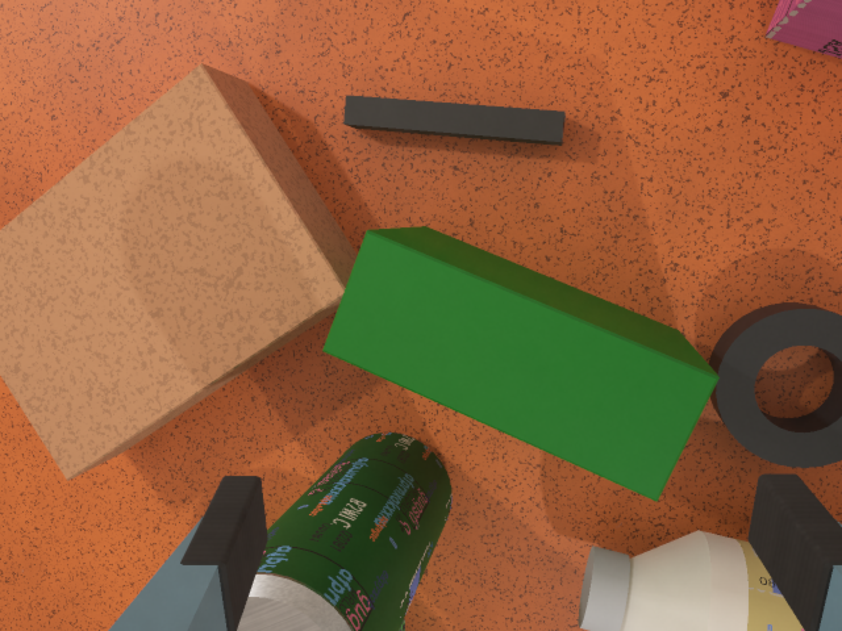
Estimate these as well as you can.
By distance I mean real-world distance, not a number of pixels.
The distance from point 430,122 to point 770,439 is 17.2 cm.
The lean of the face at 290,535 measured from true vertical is 0 degrees.
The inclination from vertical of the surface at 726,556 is 16 degrees.
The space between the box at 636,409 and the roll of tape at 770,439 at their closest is 1.5 cm.
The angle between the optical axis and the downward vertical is 15 degrees.
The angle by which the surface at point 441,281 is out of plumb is 90 degrees.
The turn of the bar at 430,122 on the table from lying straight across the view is 6 degrees.
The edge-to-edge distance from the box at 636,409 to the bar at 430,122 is 3.7 cm.
